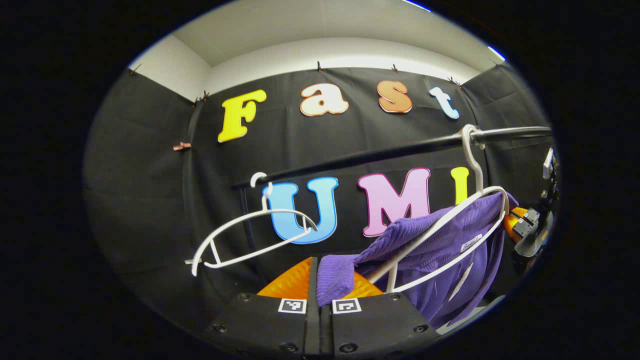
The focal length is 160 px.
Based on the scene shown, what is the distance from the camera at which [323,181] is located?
66.0 cm

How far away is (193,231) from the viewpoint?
0.642 meters

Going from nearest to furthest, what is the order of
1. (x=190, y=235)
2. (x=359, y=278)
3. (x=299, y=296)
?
(x=299, y=296), (x=359, y=278), (x=190, y=235)

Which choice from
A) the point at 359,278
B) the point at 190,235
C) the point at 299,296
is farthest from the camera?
the point at 190,235

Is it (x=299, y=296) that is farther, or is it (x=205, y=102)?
(x=205, y=102)

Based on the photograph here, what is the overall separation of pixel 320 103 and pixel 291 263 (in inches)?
34.77

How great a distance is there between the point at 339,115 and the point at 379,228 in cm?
62.0

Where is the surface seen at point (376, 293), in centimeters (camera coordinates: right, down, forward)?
(3.5, 7.8, 7.3)

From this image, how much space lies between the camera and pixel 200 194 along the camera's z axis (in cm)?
68.3

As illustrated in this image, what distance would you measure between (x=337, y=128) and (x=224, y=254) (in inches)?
36.62

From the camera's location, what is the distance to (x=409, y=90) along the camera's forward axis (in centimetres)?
68.2

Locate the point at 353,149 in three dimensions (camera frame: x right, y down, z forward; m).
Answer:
(0.145, -0.170, 0.678)

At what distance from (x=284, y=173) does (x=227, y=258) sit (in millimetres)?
761

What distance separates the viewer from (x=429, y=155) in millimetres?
641

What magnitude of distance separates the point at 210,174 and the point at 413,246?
0.882 m

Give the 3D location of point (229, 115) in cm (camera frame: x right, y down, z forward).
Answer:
(-51.4, -43.0, 71.7)

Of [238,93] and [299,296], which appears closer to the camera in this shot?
[299,296]

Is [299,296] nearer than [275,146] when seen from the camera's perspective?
Yes

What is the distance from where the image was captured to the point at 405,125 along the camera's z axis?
67.0 cm

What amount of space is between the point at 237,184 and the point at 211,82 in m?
1.199

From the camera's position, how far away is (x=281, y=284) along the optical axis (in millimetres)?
86

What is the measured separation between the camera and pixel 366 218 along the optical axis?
65.7cm

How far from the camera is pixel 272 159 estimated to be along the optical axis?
692 mm
